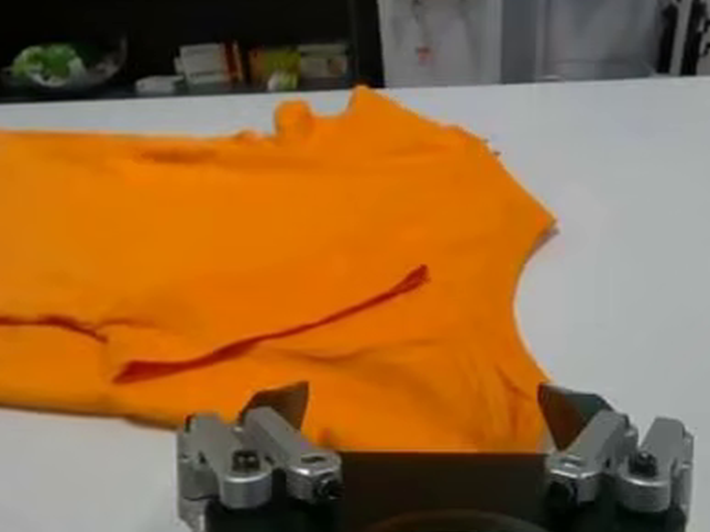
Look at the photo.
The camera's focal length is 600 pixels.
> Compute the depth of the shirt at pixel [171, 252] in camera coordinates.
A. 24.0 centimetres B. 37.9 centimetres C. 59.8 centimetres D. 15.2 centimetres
B
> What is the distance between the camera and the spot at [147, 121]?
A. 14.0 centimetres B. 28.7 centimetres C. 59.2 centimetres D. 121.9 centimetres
C
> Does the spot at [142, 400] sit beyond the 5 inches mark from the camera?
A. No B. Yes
B
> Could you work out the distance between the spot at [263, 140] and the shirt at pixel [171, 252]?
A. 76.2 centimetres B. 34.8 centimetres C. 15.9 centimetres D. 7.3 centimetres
C
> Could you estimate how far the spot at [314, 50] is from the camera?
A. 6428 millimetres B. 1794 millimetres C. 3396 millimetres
B
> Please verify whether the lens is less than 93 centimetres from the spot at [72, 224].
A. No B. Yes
B
